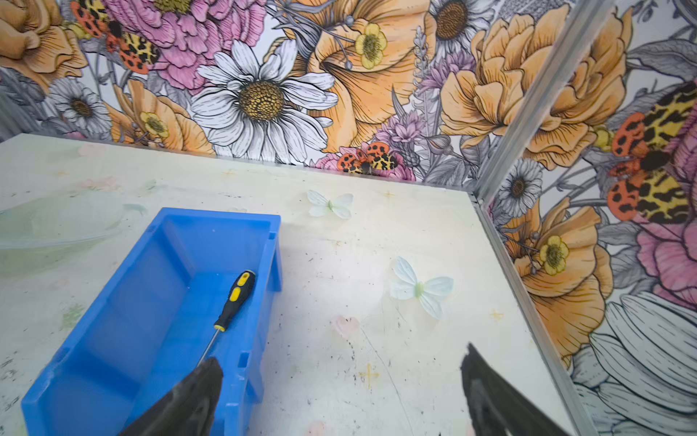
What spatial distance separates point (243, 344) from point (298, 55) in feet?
1.63

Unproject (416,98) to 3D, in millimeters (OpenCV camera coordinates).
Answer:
(159, -260, 518)

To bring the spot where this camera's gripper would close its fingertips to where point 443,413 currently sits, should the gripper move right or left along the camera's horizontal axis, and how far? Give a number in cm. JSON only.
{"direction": "right", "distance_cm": 12.4}

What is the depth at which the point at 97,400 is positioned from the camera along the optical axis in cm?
22.0

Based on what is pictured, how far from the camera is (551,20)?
422mm

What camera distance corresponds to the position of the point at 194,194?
1.671ft

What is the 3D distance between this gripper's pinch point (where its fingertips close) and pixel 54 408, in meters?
0.25

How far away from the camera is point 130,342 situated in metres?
0.26

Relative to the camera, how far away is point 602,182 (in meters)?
0.37

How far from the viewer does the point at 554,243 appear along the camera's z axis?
0.44 metres

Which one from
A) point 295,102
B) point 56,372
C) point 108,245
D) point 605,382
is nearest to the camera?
point 56,372

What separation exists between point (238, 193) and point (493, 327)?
20.74 inches

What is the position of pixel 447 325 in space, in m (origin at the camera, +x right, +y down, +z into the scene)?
(0.161, 0.137, 0.370)

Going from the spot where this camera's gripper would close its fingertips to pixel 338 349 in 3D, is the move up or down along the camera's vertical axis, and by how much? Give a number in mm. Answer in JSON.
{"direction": "down", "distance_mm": 102}

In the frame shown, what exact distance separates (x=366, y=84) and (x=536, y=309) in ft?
1.74

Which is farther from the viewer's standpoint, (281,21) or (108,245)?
(281,21)

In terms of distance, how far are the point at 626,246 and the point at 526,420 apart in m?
0.43

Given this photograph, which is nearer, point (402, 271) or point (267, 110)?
point (402, 271)

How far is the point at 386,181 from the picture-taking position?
608mm

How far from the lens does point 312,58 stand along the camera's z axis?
0.48 m

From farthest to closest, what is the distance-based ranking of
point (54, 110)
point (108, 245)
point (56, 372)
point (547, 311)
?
point (54, 110) → point (547, 311) → point (108, 245) → point (56, 372)

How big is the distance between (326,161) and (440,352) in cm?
47.6

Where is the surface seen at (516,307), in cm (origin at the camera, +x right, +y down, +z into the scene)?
(29.0, 12.1, 40.3)

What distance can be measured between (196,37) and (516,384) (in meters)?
0.77

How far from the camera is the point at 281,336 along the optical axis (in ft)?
1.10

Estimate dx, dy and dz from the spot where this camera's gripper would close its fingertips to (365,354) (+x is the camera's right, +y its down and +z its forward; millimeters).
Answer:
(32, 108, 236)

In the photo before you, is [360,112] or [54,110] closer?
[360,112]
